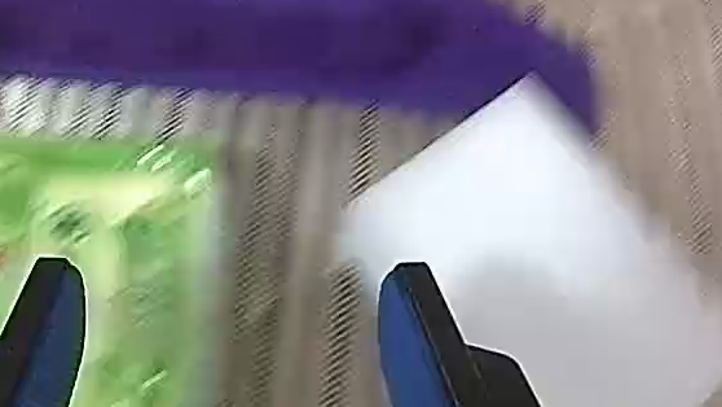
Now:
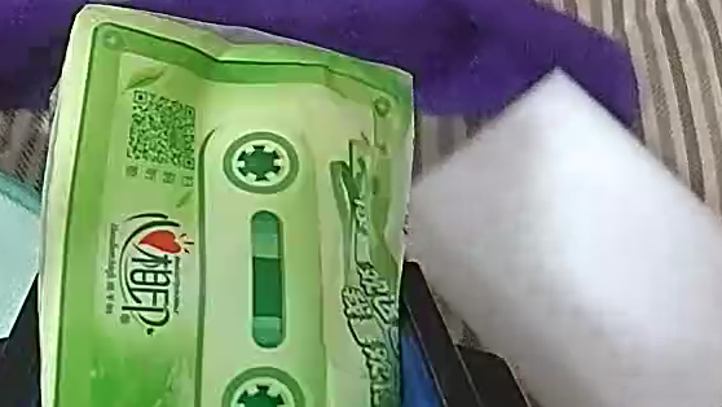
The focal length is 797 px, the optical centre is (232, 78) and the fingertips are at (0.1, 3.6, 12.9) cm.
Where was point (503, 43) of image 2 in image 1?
[465, 40]
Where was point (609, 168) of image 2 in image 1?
[571, 179]
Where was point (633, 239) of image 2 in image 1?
[589, 255]
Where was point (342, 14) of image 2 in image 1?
out of view
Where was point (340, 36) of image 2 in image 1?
[300, 23]
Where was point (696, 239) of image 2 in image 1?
[652, 259]
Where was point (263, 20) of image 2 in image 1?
[219, 2]
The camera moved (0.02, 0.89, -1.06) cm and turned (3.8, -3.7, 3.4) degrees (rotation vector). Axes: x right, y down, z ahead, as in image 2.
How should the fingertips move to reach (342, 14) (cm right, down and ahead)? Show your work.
In image 1: out of view, so can't triangulate
Depth by eye ≈ 18.4 cm
Right of the camera = (x - centre x) · depth / focal length = (342 - 232) · 18.4 / 797 = 2.5 cm
Down from the camera = (y - centre y) · depth / focal length = (14 - 78) · 18.4 / 797 = -1.5 cm
From the fingertips = (right, down, depth) - fingertips = (2.5, -1.5, 18.4) - (0.1, 3.6, 12.9) = (2.4, -5.1, 5.5) cm
Between the fingers? no
